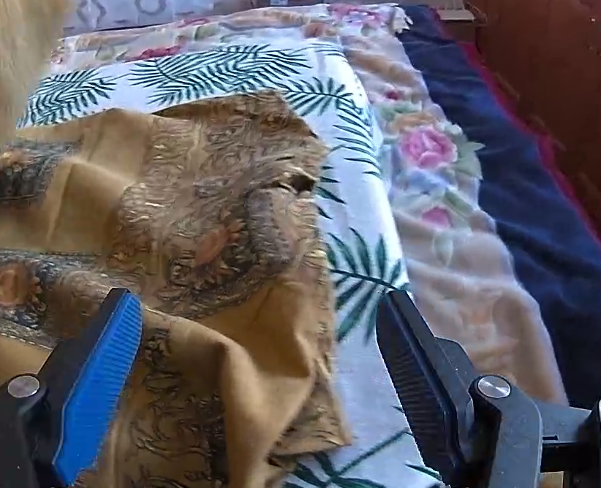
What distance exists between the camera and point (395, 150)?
829 millimetres

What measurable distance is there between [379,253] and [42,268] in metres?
0.22

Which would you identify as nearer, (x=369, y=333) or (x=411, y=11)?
(x=369, y=333)

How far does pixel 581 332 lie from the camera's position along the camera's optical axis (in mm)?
532

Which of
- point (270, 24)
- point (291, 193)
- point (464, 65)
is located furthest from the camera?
point (270, 24)

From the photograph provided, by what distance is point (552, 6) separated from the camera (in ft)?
4.19

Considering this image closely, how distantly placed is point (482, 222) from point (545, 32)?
1178 millimetres

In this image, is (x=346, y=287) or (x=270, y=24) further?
(x=270, y=24)

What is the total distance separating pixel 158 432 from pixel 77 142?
292mm

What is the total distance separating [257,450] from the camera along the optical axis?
169mm

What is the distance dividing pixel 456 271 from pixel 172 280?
1.572ft

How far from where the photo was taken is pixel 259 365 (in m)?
0.20

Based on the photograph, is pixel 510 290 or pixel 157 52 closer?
pixel 510 290

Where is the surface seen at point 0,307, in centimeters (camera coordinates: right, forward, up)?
(-19.5, 25.0, -4.9)

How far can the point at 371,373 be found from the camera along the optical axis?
0.23 m

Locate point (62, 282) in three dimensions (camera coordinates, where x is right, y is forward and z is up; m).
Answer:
(-0.148, 0.257, -0.028)

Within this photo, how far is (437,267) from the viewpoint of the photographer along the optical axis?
2.099 feet

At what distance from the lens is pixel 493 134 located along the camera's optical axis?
0.86 m

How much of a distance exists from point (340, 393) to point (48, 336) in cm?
17.4

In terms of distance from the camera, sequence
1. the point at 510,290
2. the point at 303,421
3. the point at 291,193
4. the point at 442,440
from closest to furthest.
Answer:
the point at 442,440 < the point at 303,421 < the point at 291,193 < the point at 510,290

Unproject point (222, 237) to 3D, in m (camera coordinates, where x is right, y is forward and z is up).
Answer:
(-0.047, 0.270, 0.003)

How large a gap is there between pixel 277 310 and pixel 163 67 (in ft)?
1.25

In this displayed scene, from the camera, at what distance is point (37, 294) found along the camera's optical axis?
25.6 cm
